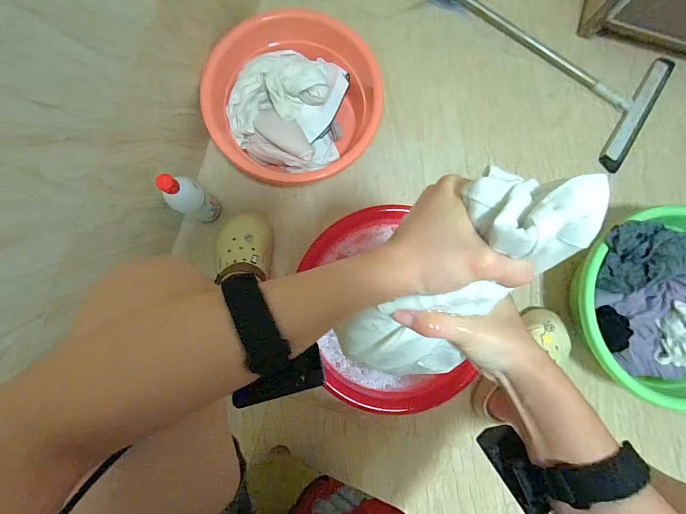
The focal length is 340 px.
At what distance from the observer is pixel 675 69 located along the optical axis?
77.9 centimetres

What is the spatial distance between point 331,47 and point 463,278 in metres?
0.594

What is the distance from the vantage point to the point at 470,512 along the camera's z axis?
0.698 metres

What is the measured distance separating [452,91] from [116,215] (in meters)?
0.722

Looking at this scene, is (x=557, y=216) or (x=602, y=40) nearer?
(x=557, y=216)

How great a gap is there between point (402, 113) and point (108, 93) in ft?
1.861

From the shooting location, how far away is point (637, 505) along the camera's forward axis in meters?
0.222

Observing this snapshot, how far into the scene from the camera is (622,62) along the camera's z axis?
2.579ft

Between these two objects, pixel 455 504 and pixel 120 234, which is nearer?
pixel 120 234

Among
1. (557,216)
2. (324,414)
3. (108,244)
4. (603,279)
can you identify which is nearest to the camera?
(557,216)

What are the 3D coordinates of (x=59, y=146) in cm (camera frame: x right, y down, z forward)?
(-33.5, -13.1, 40.8)

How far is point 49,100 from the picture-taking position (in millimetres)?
378

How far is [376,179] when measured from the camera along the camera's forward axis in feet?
2.483

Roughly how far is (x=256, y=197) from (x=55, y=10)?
44.5cm

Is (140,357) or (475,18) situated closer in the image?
(140,357)

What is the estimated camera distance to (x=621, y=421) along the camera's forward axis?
0.718 meters

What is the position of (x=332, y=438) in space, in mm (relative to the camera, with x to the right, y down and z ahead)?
(-22, 380, 721)

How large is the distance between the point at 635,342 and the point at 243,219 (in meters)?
0.795

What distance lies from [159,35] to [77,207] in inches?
11.19

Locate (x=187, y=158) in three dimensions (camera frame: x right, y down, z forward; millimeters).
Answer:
(-308, -195, 684)

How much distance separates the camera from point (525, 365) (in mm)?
253

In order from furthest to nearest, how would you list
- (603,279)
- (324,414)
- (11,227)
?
1. (324,414)
2. (603,279)
3. (11,227)

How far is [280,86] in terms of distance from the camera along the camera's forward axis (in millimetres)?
647
